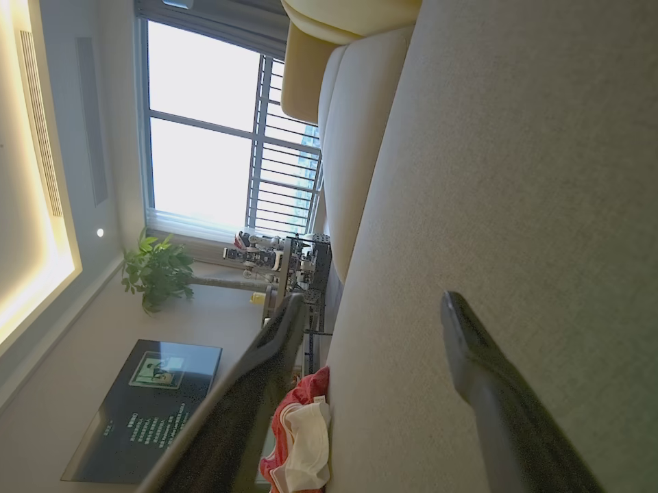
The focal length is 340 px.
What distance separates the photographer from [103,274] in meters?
3.879

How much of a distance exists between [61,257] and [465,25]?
13.430ft

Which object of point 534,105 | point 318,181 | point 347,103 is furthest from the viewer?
point 318,181

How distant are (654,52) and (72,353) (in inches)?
151.73

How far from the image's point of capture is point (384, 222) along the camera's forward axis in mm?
331

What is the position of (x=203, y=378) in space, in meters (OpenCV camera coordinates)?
(-1.065, 1.131, 2.918)

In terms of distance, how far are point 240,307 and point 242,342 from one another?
510 mm

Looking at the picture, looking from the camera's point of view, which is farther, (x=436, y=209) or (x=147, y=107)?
(x=147, y=107)

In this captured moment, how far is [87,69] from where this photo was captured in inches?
128.31

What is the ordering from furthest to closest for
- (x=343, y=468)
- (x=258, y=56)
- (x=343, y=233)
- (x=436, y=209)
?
(x=258, y=56) > (x=343, y=233) > (x=343, y=468) > (x=436, y=209)

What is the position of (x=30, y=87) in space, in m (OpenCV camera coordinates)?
(-2.195, -1.168, 2.733)

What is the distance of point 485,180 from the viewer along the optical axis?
0.590 feet

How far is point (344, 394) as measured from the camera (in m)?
0.389

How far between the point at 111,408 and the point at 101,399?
187 millimetres

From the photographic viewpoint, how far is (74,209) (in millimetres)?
3371

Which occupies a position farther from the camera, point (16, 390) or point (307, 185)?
point (307, 185)

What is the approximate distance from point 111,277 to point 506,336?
14.638 feet

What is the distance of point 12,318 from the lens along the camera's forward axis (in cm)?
281.7

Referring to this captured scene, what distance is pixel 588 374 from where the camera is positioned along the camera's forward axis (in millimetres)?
114

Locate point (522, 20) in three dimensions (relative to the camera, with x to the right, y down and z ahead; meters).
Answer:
(0.099, -0.116, 0.169)

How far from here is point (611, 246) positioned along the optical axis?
0.362 ft

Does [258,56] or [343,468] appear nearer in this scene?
[343,468]

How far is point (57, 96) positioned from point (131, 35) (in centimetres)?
88.1
